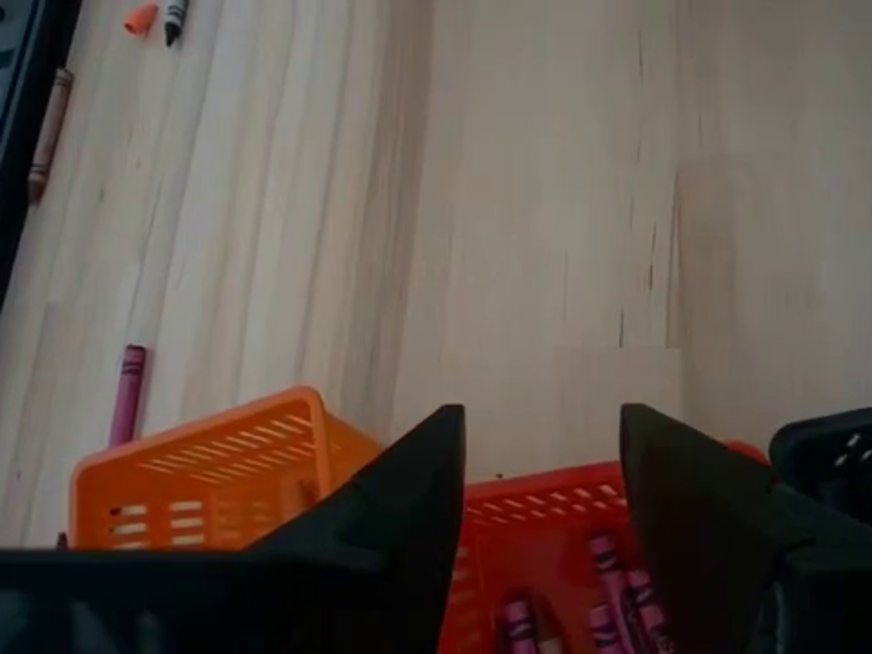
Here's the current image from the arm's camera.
If I nudge the maroon crayon near 135,353 horizontally to decrease its separation from the gripper, does it move right or left? right
Would a rightward sideways sweep of the gripper, in the camera's view, be the direction that could clip the brown crayon near 62,84? no
